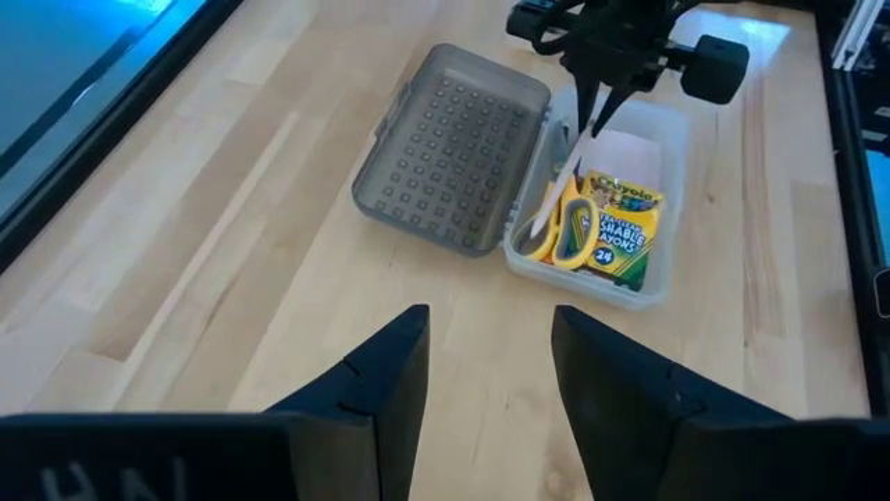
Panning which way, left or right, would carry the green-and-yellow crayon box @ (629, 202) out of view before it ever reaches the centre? left
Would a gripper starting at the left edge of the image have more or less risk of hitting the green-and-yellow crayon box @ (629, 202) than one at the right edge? less
